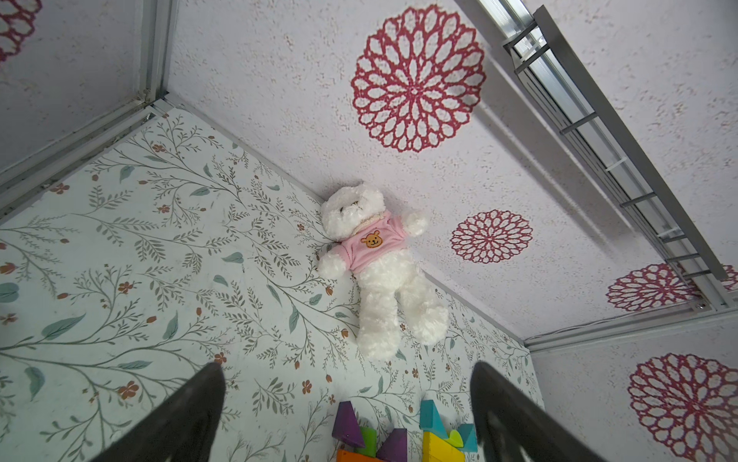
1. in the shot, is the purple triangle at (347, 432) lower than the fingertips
yes
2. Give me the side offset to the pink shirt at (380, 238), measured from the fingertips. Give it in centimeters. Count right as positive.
5.4
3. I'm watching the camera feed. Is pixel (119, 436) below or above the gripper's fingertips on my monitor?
below
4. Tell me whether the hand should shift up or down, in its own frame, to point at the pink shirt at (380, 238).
down
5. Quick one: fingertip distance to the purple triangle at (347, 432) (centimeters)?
32.3
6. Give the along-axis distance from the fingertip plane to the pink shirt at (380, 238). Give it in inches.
14.1
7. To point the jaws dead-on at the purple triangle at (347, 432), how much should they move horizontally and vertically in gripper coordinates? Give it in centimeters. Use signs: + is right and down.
(-0.5, 29.5)
